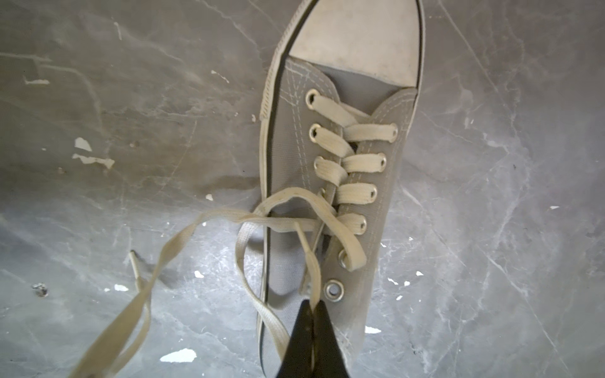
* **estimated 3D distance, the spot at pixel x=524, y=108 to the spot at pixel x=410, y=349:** 210 mm.
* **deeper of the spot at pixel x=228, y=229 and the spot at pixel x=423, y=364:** The spot at pixel x=423, y=364.
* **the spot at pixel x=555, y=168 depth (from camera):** 176 mm.
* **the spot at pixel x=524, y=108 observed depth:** 164 mm.
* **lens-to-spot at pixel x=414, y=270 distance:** 179 mm.
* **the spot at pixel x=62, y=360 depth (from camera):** 159 mm.
